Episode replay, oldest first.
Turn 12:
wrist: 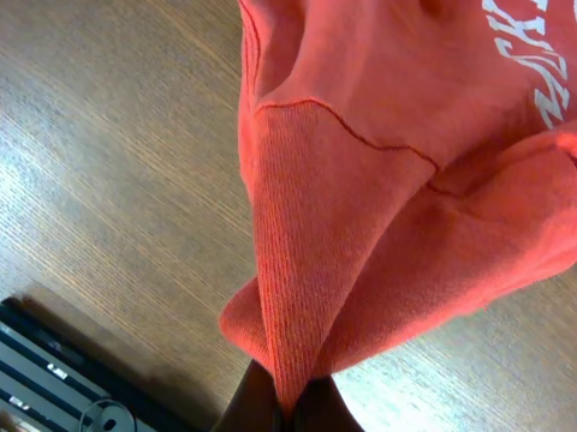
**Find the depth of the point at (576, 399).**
0.285 metres

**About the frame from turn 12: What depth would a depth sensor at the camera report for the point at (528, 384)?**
0.283 metres

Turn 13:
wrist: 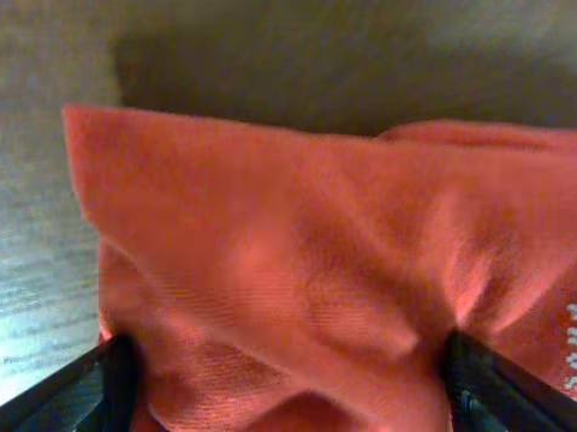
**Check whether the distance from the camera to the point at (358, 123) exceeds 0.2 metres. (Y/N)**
N

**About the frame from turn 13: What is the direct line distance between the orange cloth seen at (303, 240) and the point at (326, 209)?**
0.009 metres

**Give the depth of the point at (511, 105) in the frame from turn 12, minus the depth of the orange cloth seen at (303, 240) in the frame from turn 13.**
0.129 metres

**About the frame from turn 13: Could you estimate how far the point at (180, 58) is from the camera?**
0.097 metres

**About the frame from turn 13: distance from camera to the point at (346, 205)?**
0.092 metres

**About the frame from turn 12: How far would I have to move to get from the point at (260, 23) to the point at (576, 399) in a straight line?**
0.341 metres

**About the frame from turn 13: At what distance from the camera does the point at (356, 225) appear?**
0.092 metres

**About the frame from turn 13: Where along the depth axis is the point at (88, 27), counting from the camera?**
0.090 metres

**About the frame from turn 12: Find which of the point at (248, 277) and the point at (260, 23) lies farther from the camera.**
the point at (248, 277)

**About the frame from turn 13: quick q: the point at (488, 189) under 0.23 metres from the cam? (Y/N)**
Y

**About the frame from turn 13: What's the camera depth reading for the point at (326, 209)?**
0.091 metres

